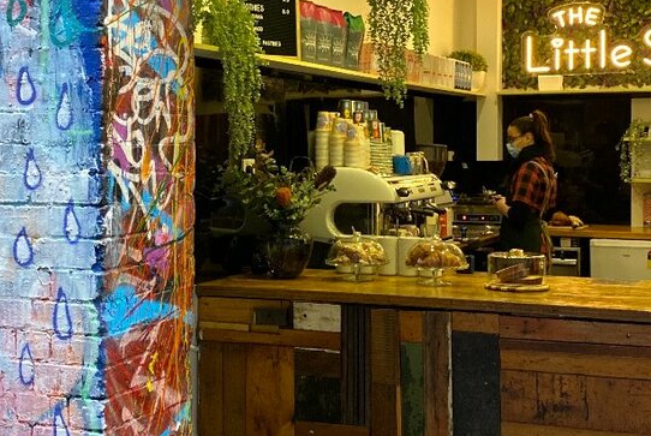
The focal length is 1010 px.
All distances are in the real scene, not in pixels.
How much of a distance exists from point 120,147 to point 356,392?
2.28 meters

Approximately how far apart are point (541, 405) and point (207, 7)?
239 cm

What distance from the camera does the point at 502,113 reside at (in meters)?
9.85

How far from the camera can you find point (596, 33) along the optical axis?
9461 mm

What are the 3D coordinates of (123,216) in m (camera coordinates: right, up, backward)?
(-0.52, 0.00, -2.61)

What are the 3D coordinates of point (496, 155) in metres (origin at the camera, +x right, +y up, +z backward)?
(1.67, 0.61, -9.83)

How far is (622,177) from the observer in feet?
30.7

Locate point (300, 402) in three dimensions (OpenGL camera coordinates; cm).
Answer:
(-11, -85, -466)

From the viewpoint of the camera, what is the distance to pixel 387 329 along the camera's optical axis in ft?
14.8

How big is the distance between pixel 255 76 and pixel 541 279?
5.56 ft

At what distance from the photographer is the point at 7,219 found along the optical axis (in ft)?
8.73

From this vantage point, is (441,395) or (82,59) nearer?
(82,59)

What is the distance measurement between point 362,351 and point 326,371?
20 centimetres

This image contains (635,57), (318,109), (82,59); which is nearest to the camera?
(82,59)

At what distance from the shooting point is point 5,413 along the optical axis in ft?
8.85

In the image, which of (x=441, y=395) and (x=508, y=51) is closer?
(x=441, y=395)

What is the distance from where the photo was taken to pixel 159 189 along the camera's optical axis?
276cm

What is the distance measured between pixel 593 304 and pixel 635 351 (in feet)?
0.83

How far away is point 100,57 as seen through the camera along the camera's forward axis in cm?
252

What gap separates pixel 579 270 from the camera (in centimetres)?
900

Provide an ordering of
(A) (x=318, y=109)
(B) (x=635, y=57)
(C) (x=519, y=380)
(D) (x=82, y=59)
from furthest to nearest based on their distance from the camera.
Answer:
(B) (x=635, y=57), (A) (x=318, y=109), (C) (x=519, y=380), (D) (x=82, y=59)

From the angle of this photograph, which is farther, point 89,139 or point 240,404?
point 240,404

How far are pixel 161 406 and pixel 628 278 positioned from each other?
6654 mm
